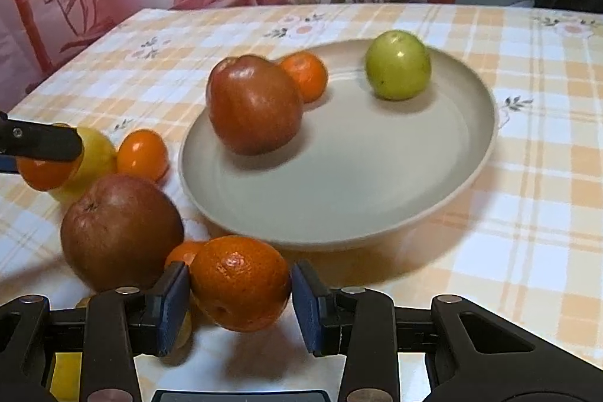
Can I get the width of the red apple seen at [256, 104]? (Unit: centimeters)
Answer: I'd say 5.9 centimeters.
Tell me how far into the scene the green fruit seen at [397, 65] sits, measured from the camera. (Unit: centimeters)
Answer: It's roughly 26.3 centimeters from the lens.
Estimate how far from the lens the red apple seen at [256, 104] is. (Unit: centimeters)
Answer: The depth is 26.1 centimeters.
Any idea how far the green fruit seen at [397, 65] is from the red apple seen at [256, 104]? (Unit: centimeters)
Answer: The distance is about 9.5 centimeters.
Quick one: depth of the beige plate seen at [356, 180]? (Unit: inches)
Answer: Close to 9.7 inches.
